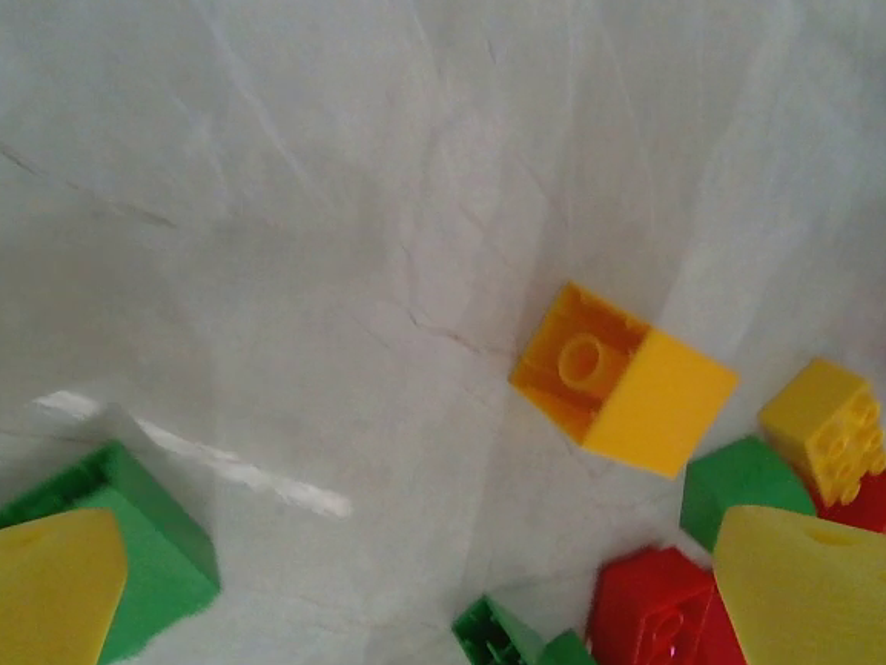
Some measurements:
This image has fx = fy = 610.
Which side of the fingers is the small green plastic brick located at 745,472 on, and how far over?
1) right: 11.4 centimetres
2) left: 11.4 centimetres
1)
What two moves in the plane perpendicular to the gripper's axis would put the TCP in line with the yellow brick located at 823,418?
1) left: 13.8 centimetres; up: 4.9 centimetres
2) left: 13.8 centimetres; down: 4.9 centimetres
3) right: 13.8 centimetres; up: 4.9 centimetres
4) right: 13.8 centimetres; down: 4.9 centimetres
4)
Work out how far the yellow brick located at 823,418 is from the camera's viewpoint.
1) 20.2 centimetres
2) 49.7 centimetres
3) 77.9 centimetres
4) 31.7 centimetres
1)
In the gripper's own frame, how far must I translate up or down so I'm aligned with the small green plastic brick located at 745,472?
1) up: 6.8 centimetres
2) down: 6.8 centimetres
2)
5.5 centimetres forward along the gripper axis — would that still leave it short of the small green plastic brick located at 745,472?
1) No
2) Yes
2)
